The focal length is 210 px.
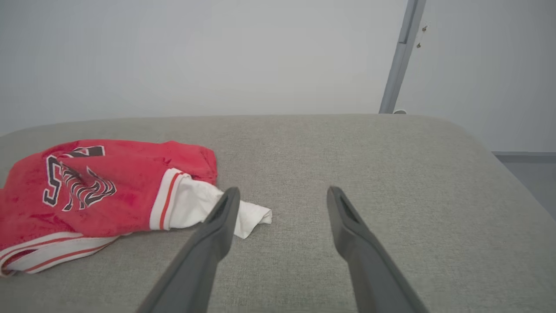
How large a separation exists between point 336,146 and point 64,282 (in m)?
0.379

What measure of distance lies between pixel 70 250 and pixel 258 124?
1.037ft

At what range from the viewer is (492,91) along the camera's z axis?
63.6cm

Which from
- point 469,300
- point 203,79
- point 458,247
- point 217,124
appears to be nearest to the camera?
point 469,300

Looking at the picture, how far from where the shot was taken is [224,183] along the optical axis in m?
0.295

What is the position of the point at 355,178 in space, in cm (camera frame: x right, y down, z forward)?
(10.6, 3.2, 29.7)

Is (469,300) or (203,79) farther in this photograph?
(203,79)

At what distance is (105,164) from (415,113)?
795 mm

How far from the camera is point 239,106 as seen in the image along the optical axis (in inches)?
24.38

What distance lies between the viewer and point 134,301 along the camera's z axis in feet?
0.660

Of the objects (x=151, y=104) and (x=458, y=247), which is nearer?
(x=458, y=247)

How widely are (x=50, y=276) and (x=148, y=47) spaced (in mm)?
501

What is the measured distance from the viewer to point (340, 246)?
8.6cm

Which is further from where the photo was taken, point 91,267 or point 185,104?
point 185,104

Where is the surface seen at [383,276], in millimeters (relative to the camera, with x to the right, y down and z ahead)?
(31, 36, 63)

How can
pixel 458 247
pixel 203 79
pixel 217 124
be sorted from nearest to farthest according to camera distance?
pixel 458 247, pixel 217 124, pixel 203 79

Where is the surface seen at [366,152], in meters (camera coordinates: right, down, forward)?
(0.140, -0.005, 0.342)

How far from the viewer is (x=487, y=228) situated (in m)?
0.237

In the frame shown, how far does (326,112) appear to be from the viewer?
24.67 inches

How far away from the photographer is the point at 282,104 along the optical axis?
61.6 centimetres

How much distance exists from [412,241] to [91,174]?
1.180 feet

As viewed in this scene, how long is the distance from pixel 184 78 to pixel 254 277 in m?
0.531

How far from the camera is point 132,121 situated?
474mm
